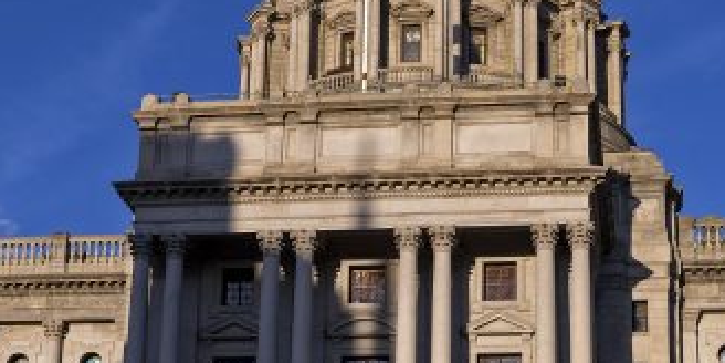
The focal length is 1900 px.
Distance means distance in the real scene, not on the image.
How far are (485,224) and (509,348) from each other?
429 cm

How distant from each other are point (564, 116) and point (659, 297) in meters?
9.10

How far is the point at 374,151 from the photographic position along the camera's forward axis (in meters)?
64.7

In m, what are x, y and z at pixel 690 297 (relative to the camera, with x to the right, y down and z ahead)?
(11.91, 4.22, 70.07)

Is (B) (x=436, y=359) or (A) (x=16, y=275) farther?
(A) (x=16, y=275)

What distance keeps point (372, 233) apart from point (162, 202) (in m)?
7.23

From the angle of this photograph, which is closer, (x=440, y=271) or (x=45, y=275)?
(x=440, y=271)

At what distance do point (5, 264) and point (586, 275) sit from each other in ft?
82.6

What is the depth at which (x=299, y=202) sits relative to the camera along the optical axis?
6377cm

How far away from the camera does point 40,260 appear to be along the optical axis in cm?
7520

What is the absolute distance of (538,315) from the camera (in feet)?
202

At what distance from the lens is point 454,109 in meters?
64.5

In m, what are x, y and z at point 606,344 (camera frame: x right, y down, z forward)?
(8.63, 5.76, 68.04)

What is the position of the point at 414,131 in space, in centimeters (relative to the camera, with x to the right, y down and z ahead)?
(175, -168, 6463)

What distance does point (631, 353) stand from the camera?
223 ft

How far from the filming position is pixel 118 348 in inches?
2902

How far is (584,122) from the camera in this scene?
63.7 metres

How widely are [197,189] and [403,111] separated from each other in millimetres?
7440

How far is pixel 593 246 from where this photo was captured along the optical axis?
63.9m

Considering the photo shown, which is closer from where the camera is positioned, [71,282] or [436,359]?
[436,359]

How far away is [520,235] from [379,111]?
6356 millimetres
